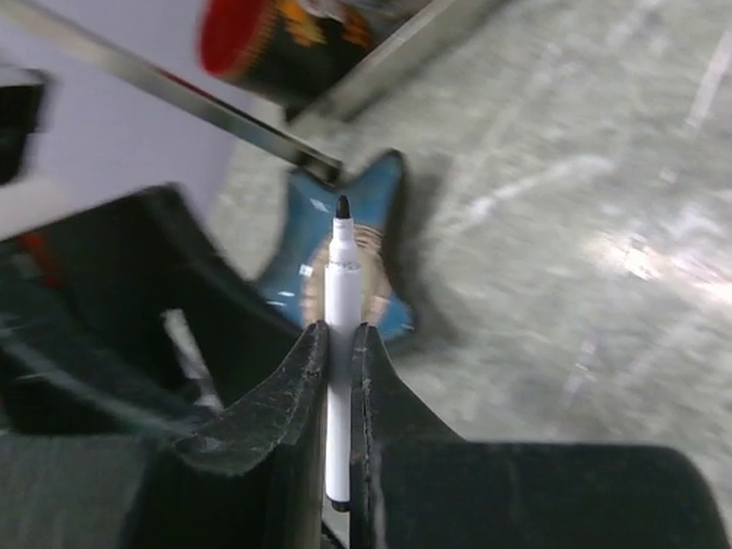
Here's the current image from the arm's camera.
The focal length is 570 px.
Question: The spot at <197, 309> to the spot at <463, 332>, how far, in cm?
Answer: In the real scene, the spot at <197, 309> and the spot at <463, 332> are separated by 21cm, point to point.

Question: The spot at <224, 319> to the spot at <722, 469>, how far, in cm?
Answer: In the real scene, the spot at <224, 319> and the spot at <722, 469> are separated by 23cm, point to point.

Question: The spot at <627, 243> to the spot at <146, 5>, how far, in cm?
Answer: In the real scene, the spot at <627, 243> and the spot at <146, 5> are separated by 56cm, point to point.

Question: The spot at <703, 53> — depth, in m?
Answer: From the lens, the spot at <703, 53> is about 0.31m away.

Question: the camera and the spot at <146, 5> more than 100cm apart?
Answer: No.

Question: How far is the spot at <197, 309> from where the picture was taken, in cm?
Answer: The camera is separated from the spot at <197, 309> by 23cm.

